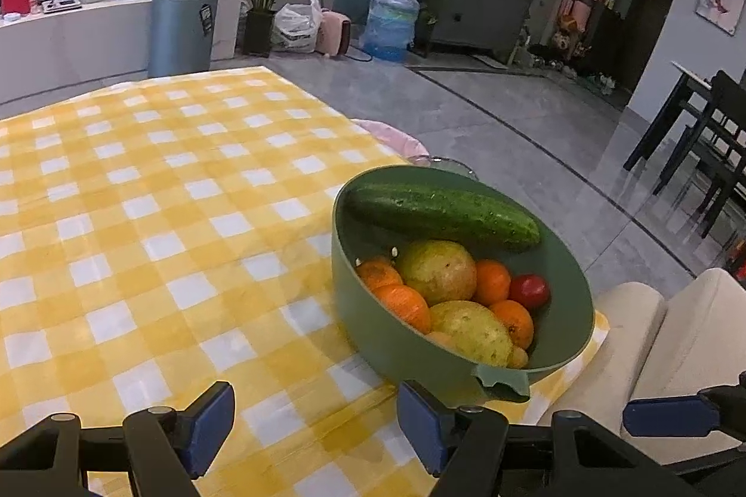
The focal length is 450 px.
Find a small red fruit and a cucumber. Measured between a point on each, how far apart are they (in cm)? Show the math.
Small red fruit: pixel (530, 291), depth ≈ 32.7 cm
Cucumber: pixel (431, 213), depth ≈ 30.3 cm
Offset in the image plane ≈ 10.5 cm
Depth offset = 32.7 - 30.3 = 2.4 cm
Straight-line distance = √(offset in the image plane² + depth offset²) = √(10.5² + 2.4²) = 10.8 cm
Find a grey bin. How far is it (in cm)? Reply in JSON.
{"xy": [182, 3], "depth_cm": 126.4}
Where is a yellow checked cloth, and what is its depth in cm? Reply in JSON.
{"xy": [105, 253], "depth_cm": 32.1}
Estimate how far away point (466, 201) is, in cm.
31.0
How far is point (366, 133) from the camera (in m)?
0.553
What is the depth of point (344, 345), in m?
0.309
